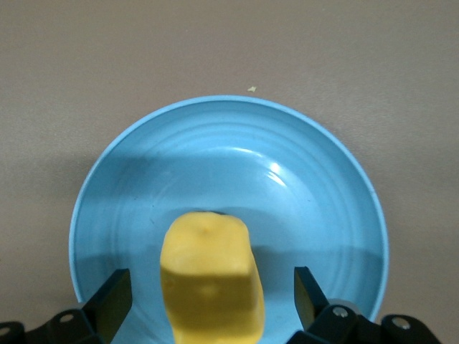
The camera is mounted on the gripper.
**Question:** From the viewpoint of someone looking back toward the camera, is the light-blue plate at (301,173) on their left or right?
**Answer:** Left.

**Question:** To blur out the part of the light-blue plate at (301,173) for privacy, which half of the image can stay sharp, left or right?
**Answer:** Left.

